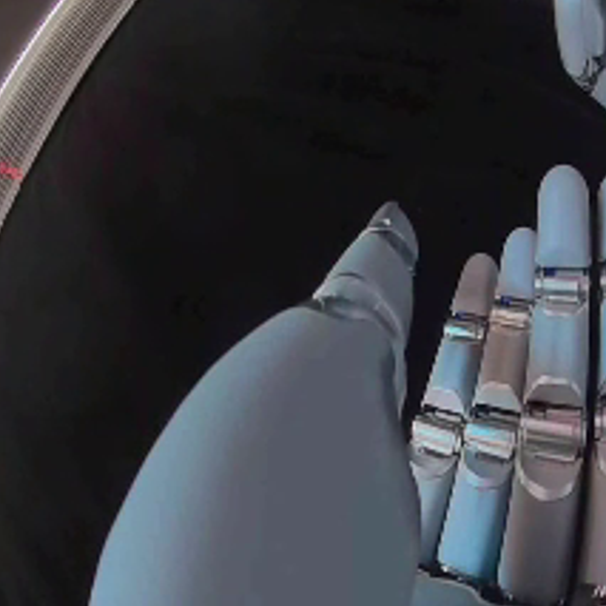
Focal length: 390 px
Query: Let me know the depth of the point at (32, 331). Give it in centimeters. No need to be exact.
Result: 81 cm.
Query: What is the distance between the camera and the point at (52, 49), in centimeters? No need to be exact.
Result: 105 cm.
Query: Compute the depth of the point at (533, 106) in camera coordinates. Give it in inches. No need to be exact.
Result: 25 in.
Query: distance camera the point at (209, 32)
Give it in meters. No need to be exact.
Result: 0.99 m.
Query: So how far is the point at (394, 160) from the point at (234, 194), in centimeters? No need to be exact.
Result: 31 cm.
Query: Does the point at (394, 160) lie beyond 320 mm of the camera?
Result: Yes.
